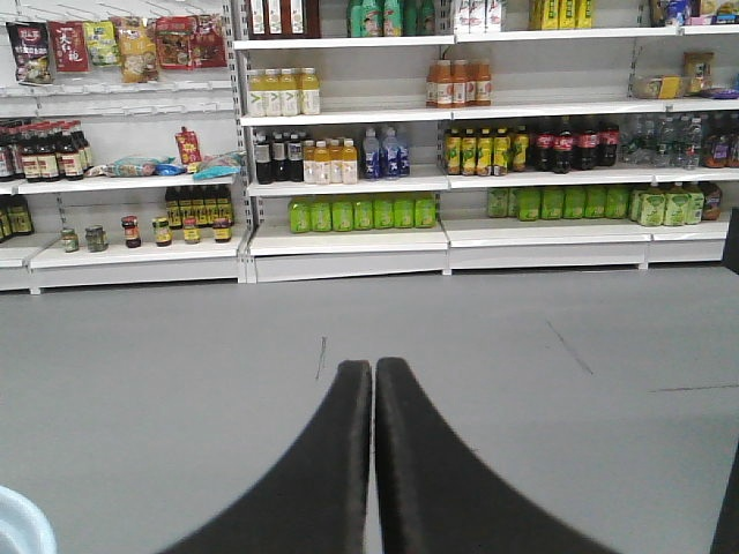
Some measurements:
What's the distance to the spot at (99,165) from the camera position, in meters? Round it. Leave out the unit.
2.67

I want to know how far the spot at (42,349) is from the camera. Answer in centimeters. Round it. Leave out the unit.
210

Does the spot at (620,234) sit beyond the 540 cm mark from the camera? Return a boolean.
false

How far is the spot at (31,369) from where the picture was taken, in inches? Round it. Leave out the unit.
78

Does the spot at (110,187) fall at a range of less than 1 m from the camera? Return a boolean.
false

